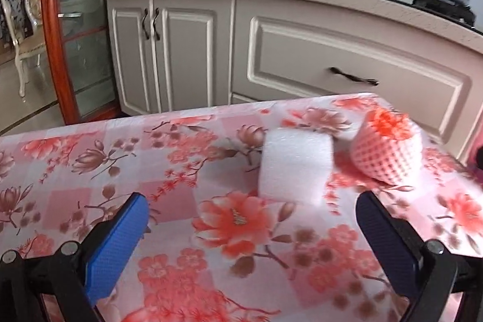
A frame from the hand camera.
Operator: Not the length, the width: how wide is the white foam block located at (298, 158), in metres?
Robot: 0.066 metres
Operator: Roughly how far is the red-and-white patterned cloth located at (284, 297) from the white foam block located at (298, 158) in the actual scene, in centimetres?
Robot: 12.5 centimetres
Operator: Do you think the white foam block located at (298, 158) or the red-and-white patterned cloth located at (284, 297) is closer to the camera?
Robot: the red-and-white patterned cloth
